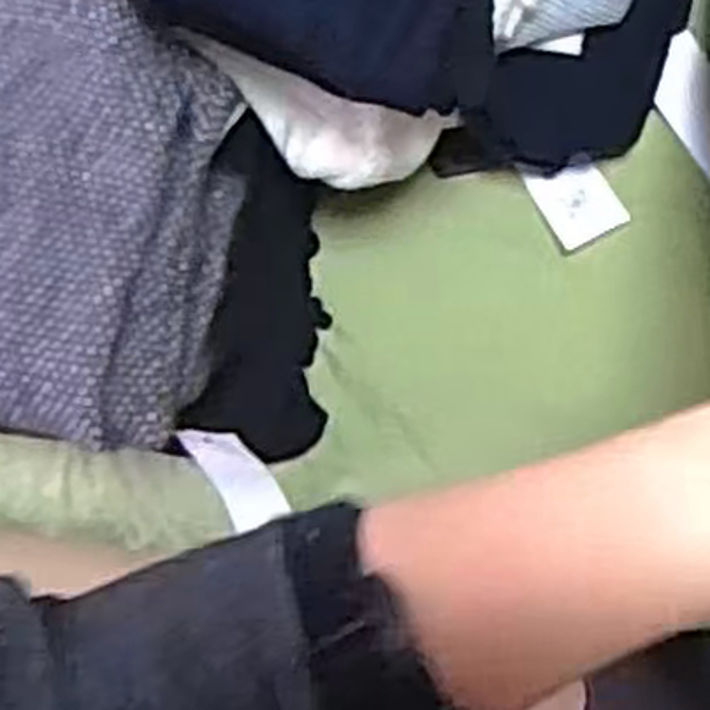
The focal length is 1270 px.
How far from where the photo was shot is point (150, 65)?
0.65 metres

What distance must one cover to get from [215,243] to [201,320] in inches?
1.78

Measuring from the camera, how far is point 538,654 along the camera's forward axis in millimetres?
296

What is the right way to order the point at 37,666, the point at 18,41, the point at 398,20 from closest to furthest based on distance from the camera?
the point at 37,666
the point at 398,20
the point at 18,41

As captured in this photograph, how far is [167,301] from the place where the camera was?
26.99 inches

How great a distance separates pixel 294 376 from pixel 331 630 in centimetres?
54.7

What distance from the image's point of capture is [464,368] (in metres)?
0.81

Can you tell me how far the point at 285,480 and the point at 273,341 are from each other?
0.09 meters

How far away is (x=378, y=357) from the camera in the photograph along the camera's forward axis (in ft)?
2.74

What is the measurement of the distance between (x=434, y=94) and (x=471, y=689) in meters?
0.36

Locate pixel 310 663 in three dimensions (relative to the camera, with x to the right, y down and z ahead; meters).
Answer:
(-0.009, 0.066, 0.288)

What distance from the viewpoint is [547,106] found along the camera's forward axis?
2.446ft

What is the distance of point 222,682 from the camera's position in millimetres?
288

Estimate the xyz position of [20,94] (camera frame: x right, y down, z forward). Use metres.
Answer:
(-0.171, -0.135, 0.669)

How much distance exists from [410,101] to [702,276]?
28.1cm

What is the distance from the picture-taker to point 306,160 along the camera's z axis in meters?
0.69

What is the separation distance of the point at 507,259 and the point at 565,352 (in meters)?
0.07

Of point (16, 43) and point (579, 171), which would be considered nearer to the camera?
point (16, 43)

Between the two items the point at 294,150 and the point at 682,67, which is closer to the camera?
the point at 294,150

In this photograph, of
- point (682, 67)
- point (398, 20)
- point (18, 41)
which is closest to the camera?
point (398, 20)

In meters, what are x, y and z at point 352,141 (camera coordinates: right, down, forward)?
(-0.002, -0.115, 0.684)

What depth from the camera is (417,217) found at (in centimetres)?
82.5
